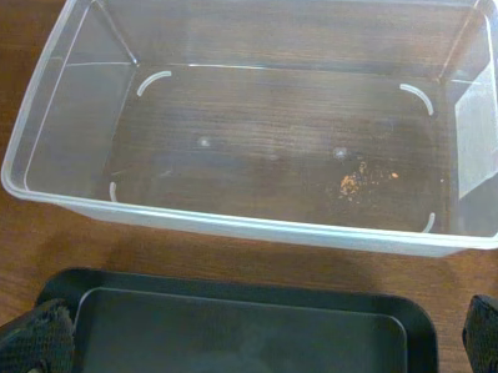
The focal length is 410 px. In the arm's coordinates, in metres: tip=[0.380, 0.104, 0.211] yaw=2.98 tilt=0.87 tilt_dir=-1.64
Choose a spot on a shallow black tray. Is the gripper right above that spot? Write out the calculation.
Shallow black tray: at (180, 338)
Going straight down, the gripper lands at: (305, 340)
Gap right in the image ≈ -0.093 m
Gap up in the image ≈ 0.000 m
Image right, in the arm's axes = (cos(yaw), sin(yaw)) = (cos(2.98), sin(2.98)) = (-0.987, 0.161)
Image up, in the arm's axes = (-sin(yaw), cos(yaw)) = (-0.161, -0.987)
Move = gap right × image right + gap up × image up = -0.093 × (-0.987, 0.161) + 0.000 × (-0.161, -0.987) = (0.092, -0.015) m
New position = tip + move = (0.380, 0.104) + (0.092, -0.015) = (0.472, 0.089) m
Length of the move = √(0.092² + (-0.015)²) = 0.093 m
Lined up (within 0.02 m)? 0.093 ≥ 0.02, so no
